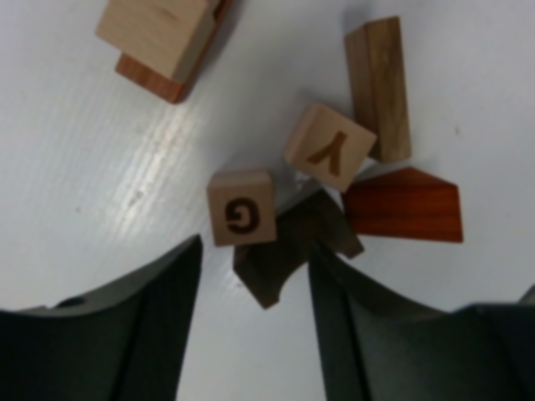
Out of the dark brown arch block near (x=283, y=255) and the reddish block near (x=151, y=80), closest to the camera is the reddish block.
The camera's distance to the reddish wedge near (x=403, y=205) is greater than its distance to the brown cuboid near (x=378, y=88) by 2.2 centimeters.
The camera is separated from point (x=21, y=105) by 15.8 centimeters.
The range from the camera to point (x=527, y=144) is 17.9 centimeters.
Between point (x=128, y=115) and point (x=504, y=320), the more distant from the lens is point (x=128, y=115).
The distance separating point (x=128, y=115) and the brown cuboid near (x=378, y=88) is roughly 11.9 centimeters.
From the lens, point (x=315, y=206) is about 16.6 centimeters away.
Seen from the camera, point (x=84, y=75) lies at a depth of 15.6 centimeters.
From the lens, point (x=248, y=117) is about 16.6 centimeters away.
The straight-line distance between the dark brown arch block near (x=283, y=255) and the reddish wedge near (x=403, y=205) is 6.5 centimeters.
